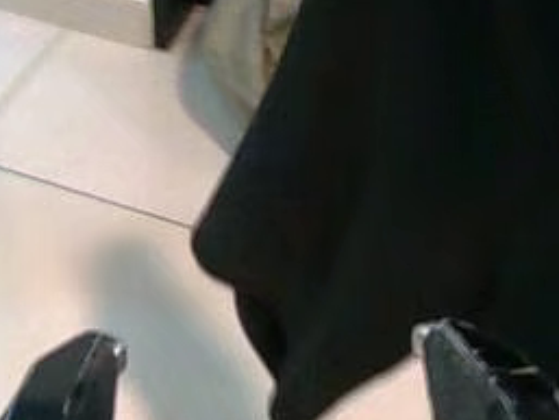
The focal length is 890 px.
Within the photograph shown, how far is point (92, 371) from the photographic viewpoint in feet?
0.318

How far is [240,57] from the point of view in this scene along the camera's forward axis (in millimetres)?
1090

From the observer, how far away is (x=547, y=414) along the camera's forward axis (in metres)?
0.085

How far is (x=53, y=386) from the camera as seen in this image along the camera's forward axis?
91 millimetres
